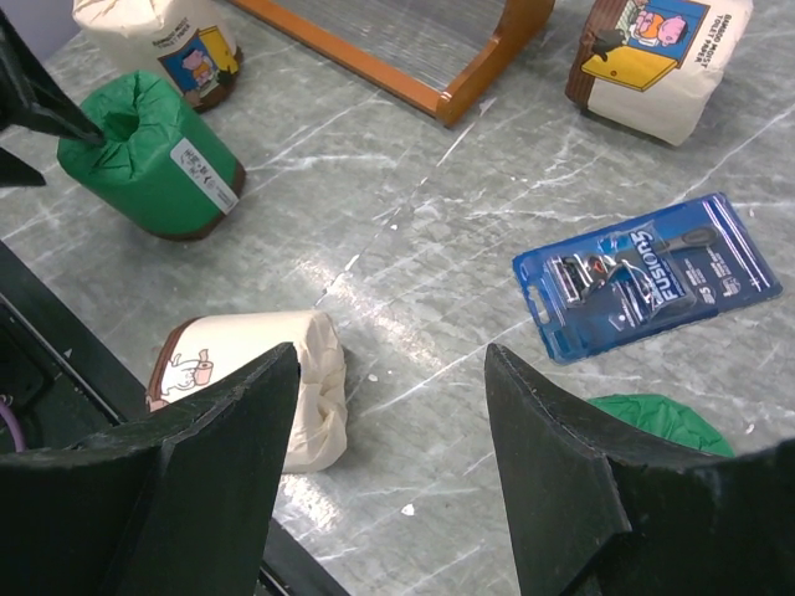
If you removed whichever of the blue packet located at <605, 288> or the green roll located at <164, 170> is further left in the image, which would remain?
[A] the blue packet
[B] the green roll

A

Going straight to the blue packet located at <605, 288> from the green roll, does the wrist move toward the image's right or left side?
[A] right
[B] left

A

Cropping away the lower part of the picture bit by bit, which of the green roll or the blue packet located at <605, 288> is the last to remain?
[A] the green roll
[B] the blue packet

A

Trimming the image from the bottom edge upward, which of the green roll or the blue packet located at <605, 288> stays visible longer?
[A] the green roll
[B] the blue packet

A

